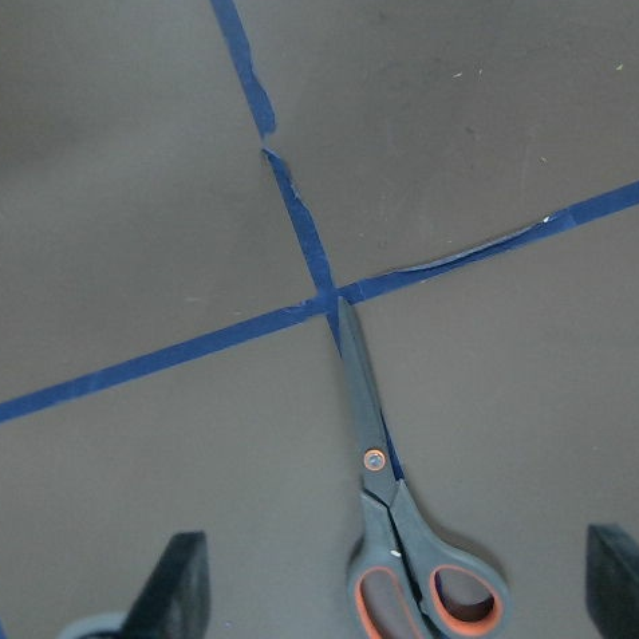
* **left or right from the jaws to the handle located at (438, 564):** Right.
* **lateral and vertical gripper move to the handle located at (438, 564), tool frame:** 32 millimetres to the right, then 79 millimetres down.
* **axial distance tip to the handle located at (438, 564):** 141 millimetres.
